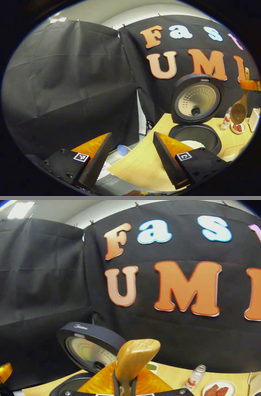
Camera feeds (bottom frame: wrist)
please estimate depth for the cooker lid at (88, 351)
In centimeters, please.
roughly 28.0cm

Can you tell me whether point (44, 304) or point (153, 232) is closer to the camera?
point (153, 232)

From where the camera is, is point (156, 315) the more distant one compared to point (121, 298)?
no

